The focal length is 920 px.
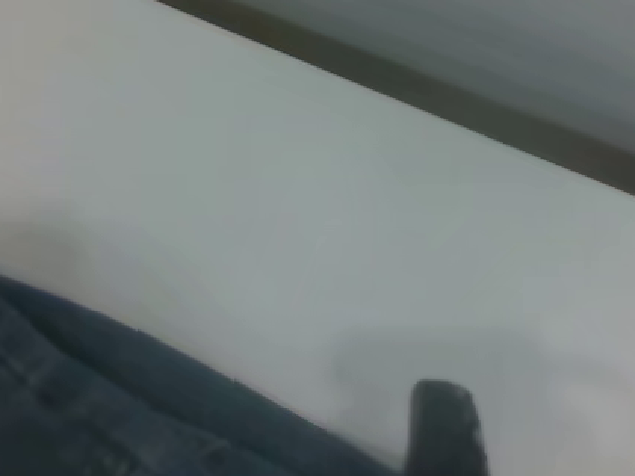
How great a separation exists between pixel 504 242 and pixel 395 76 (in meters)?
0.153

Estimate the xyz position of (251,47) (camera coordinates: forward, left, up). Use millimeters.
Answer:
(480, 35, 100)

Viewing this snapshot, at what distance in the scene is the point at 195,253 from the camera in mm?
449

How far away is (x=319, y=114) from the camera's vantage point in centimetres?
47.3

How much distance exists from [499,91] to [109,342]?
0.273 meters

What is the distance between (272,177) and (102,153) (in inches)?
3.37

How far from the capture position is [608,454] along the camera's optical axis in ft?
1.437

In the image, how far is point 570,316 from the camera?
0.455 m

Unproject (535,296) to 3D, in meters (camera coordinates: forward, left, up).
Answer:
(0.456, -0.108, -0.029)

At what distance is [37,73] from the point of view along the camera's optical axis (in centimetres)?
46.7

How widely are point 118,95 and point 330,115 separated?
4.27 inches

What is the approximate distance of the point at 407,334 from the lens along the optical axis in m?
0.446

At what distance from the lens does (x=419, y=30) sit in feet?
1.732

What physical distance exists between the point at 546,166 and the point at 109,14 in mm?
241

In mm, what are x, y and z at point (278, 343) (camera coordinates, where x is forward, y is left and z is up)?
(441, 18, -50)

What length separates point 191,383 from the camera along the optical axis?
435 mm

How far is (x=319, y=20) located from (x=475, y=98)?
0.349 feet

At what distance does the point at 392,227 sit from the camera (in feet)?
1.510
